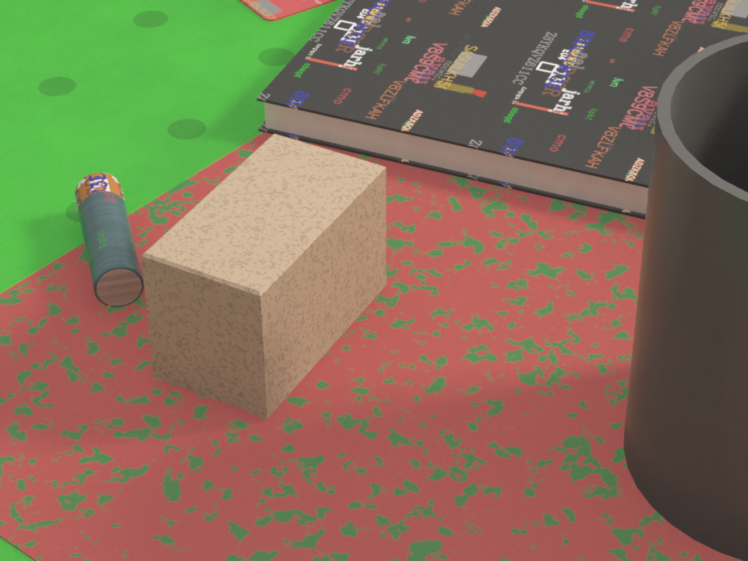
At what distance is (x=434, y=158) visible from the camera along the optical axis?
585 millimetres

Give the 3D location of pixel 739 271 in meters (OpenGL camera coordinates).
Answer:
(0.080, 0.002, -0.404)

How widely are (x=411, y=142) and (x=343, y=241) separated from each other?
0.092 metres

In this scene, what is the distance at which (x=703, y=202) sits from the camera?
1.323 feet

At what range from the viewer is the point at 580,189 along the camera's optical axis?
22.41 inches

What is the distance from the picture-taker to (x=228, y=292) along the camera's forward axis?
1.546ft

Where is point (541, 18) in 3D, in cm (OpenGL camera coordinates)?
(5.8, 9.0, -63.8)

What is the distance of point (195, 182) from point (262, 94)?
40 mm

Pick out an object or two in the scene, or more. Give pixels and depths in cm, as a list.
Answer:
- battery (108, 240): 53.3 cm

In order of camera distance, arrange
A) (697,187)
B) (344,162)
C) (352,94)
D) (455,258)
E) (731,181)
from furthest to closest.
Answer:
(352,94)
(455,258)
(344,162)
(731,181)
(697,187)

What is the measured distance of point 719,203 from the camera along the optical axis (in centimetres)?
39.9

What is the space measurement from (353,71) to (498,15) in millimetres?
62

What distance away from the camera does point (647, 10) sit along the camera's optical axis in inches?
25.29

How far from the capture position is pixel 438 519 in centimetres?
46.2

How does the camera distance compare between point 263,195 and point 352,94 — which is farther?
point 352,94

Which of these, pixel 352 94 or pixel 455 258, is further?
pixel 352 94

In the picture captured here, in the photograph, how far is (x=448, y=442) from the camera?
48.4 centimetres

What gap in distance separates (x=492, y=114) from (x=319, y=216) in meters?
0.116
